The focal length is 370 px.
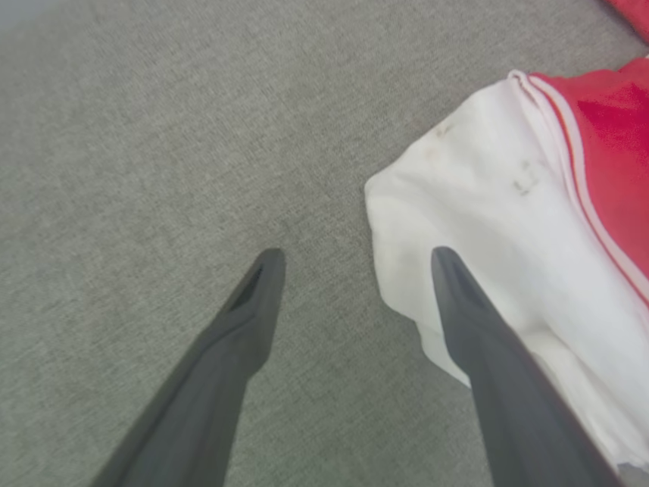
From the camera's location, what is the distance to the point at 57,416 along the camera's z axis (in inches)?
5.37

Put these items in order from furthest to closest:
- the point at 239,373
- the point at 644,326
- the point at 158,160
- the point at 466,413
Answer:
the point at 158,160
the point at 466,413
the point at 644,326
the point at 239,373

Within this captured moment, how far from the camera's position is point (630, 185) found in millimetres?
127

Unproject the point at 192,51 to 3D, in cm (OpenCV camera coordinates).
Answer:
(-5.9, -8.6, 17.2)

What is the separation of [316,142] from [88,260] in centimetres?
9.7

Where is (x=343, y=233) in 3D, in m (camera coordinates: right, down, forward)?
(0.007, -0.004, 0.144)

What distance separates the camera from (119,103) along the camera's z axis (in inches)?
6.57

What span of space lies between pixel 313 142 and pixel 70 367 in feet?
0.395

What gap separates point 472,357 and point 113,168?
0.152 m

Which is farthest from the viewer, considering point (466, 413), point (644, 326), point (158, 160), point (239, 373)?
point (158, 160)

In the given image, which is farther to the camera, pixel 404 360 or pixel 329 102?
pixel 329 102

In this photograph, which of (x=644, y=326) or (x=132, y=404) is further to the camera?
(x=132, y=404)

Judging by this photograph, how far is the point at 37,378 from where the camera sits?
14.0cm

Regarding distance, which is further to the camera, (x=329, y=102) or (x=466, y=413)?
(x=329, y=102)

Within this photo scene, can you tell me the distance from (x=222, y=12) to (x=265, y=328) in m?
0.160

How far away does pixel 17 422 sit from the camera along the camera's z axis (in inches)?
5.40

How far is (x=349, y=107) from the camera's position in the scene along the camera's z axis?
0.516 ft

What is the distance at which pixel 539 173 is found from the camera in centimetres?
10.4

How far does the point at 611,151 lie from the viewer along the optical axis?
0.130 m

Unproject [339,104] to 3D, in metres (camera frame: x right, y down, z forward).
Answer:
(0.006, -0.060, 0.158)

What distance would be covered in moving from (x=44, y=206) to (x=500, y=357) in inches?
6.78

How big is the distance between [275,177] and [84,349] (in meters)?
0.092

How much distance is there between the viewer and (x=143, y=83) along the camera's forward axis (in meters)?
0.169
